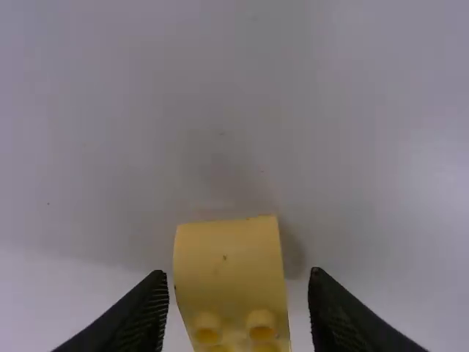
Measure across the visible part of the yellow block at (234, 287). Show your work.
Real size ≈ 3.0 cm
Endpoints: (176, 294), (284, 282)
Apparent size = sqrt((284 - 176)^2 + (294 - 282)^2) = 109 px
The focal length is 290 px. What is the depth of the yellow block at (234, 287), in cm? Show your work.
Distance = focal length * real size / apparent size = 290 * 3.0 / 109 = 8.0 cm
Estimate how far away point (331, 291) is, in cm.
7.4
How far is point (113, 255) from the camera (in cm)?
10.2
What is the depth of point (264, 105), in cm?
7.6
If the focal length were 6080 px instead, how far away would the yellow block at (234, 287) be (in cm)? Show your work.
Distance = focal length * real size / apparent size = 6080 * 3.0 / 109 = 167.3 cm
